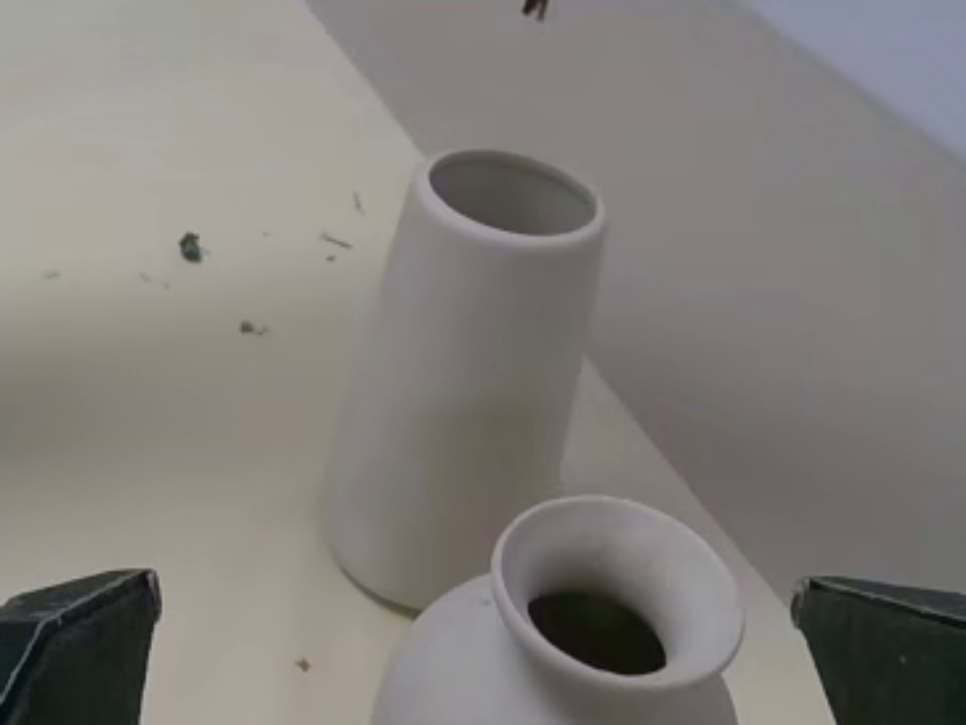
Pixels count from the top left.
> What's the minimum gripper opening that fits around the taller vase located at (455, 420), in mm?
approx. 65mm
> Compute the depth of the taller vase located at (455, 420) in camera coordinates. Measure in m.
approx. 0.306m
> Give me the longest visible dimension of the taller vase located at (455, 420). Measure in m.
approx. 0.144m
